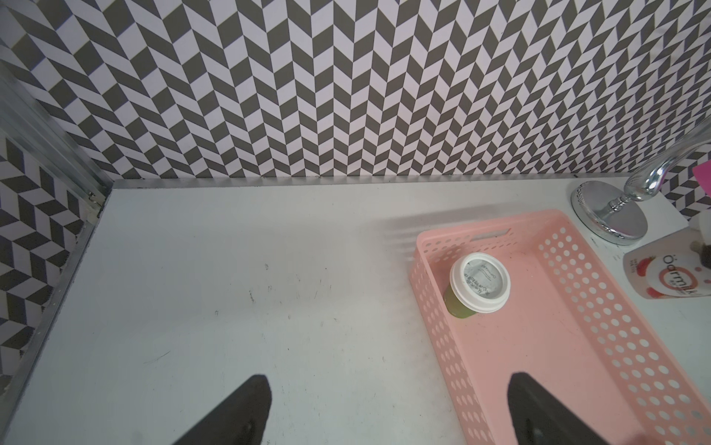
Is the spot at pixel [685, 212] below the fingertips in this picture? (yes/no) No.
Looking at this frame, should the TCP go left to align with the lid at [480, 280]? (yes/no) No.
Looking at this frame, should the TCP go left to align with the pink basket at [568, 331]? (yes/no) No.
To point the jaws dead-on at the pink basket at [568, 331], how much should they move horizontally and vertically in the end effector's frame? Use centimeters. 29.0 right / 19.7 down
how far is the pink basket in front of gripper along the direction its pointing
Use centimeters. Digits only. 21.0
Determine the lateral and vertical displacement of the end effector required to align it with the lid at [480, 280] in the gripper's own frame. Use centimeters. 13.1 right / 9.8 down
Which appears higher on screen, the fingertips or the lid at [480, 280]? The lid at [480, 280].
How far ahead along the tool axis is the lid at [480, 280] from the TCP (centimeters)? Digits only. 19.3
